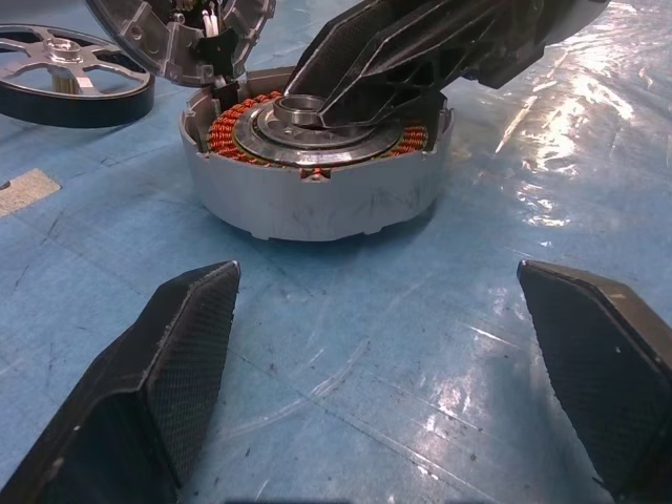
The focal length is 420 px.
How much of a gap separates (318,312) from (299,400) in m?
0.028

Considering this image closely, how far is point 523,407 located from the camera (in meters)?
0.097

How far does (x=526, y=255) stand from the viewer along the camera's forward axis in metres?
0.139

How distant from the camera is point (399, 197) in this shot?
0.408 ft

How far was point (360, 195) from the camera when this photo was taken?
11.8 cm

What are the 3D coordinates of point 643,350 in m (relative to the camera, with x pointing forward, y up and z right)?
(0.061, -0.014, 0.046)

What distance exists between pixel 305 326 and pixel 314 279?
0.018m

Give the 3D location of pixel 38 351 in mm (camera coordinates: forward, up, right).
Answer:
(108, -26, -79)

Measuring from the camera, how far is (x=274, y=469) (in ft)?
0.284

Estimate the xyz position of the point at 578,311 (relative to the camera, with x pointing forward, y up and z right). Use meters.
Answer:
(0.076, -0.011, 0.045)

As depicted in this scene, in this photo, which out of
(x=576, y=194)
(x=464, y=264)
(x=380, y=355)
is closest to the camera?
(x=380, y=355)

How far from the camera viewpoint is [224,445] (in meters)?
0.090

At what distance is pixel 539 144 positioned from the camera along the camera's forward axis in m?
0.197

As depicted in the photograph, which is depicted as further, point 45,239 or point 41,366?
point 45,239

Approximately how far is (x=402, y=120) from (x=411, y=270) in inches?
2.19

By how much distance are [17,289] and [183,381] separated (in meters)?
0.090

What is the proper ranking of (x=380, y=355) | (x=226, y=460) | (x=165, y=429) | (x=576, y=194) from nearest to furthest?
1. (x=165, y=429)
2. (x=226, y=460)
3. (x=380, y=355)
4. (x=576, y=194)

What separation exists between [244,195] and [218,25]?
0.079 meters

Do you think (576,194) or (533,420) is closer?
(533,420)

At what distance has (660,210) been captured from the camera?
0.159 metres

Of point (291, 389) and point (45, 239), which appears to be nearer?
point (291, 389)

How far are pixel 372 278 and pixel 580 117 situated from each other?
0.567 ft

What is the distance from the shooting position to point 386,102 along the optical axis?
0.136 metres
